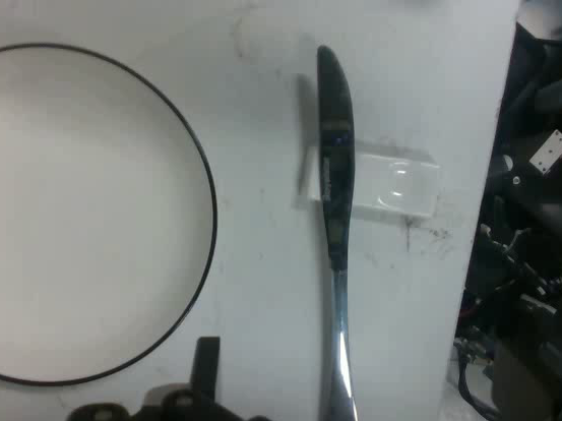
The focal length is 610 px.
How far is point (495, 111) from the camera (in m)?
0.36
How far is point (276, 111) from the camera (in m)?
0.36
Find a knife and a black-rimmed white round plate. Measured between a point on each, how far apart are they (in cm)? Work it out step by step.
Knife: at (334, 99), depth ≈ 33.4 cm
Black-rimmed white round plate: at (70, 200), depth ≈ 35.8 cm
Gap across the image ≈ 15.9 cm
Depth gap = 35.8 - 33.4 = 2.4 cm
Total distance = √(gap across the image² + depth gap²) = √(15.9² + 2.4²) = 16.1 cm
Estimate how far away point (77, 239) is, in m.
0.36
